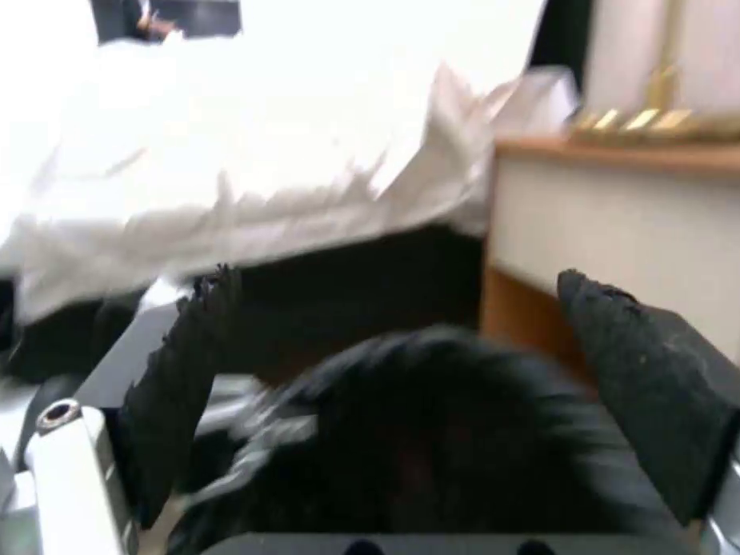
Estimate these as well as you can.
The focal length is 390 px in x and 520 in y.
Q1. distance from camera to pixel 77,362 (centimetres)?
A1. Roughly 53.3 cm from the viewpoint.

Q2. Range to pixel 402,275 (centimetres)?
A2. 74.0 cm from the camera.

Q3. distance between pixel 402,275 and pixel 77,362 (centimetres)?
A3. They're about 51.8 cm apart.

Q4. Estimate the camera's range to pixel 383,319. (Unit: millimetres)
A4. Pixel 383,319 sits about 752 mm away.

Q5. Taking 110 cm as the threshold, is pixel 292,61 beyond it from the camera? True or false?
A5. false

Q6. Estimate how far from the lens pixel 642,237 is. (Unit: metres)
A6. Pixel 642,237 sits about 0.455 m away.

